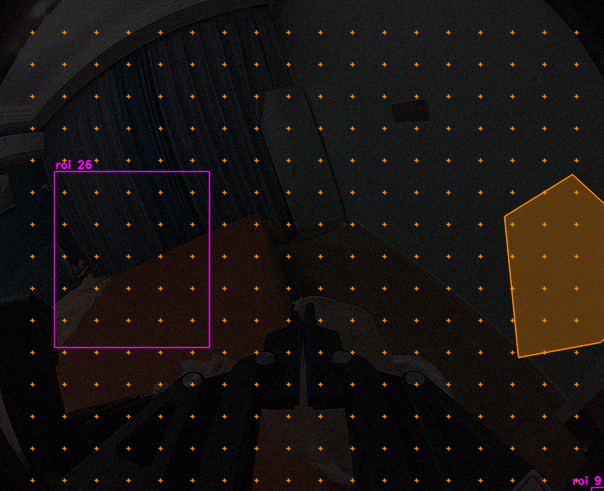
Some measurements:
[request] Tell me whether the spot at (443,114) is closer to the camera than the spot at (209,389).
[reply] nope
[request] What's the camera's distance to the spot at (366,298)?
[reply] About 129.2 centimeters.
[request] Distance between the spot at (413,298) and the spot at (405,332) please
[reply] Somewhere around 23.5 centimeters.
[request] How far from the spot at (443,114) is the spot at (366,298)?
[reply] Straight line: 102.8 centimeters.
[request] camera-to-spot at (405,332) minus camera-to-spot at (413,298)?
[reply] That's about -16.0 centimeters.
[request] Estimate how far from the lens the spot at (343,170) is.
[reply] About 183.5 centimeters from the camera.
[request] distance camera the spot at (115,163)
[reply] Close to 152.6 centimeters.
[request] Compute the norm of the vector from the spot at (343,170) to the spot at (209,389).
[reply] roughly 194.9 centimeters
